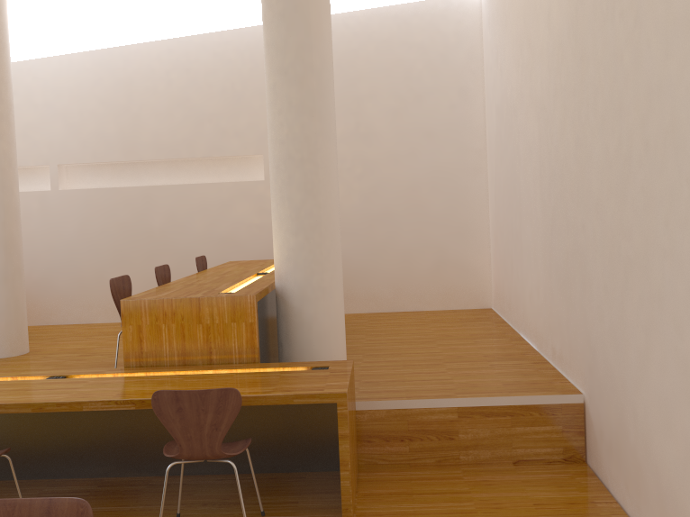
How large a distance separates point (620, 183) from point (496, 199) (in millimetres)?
3868

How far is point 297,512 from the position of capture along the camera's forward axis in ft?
12.5

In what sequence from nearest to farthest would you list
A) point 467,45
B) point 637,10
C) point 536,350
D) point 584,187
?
point 637,10
point 584,187
point 536,350
point 467,45

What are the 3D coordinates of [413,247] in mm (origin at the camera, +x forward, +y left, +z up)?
(8001, -690, 114)

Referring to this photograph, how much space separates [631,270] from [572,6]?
1.60 metres

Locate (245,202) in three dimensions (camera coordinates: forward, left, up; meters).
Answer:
(8.05, 1.00, 0.57)

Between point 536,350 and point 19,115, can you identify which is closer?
point 536,350

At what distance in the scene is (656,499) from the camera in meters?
3.24

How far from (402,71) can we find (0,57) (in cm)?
367

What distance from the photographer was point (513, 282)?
6.60m

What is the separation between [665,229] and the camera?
2.98 m

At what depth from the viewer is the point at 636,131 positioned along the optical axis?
128 inches

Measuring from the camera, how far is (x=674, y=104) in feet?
9.28

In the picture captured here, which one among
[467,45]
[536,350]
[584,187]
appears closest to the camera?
[584,187]

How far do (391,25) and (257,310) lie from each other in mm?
4395

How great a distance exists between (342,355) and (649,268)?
7.33ft

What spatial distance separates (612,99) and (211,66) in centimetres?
524

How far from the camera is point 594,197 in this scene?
13.0 feet

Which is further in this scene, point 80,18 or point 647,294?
point 80,18

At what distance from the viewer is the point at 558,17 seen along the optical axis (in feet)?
15.0

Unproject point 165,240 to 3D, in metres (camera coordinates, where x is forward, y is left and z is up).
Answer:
(8.11, 1.83, 0.18)

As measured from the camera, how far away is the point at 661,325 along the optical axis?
3073mm
